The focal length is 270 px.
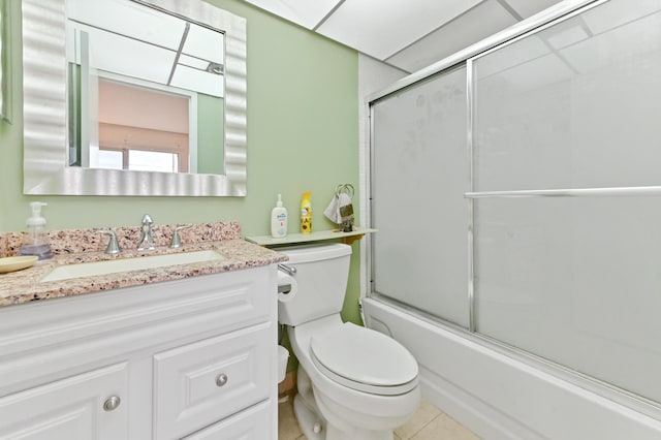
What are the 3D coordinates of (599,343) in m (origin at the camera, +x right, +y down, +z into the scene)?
(1.00, 0.46, 1.01)

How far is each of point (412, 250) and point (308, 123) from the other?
3.23 ft

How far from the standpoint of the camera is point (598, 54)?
3.23ft

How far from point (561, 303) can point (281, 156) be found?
143 centimetres

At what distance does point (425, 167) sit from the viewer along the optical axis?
1581 millimetres

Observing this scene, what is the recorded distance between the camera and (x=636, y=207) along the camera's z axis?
3.03 feet

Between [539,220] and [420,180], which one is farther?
[420,180]

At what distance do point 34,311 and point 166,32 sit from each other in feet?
3.89

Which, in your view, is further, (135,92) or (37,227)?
(135,92)

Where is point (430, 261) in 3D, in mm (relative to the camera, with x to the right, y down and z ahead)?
(573, 240, 1565)

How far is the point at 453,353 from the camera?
1.33 meters

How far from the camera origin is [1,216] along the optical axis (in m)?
0.92

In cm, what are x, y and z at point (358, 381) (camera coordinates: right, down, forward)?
(10, 57, 97)

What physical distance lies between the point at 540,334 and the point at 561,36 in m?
1.20

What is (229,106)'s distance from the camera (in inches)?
51.7

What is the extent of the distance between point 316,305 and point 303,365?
0.90ft

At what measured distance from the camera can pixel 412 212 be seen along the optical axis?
1.65 m

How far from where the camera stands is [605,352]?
39.2 inches

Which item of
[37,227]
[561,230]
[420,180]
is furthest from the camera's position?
[420,180]

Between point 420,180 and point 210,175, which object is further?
point 420,180

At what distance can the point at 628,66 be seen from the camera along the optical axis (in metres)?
0.93

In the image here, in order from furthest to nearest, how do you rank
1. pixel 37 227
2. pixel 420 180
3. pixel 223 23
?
pixel 420 180, pixel 223 23, pixel 37 227

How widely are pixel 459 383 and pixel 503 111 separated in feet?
4.25
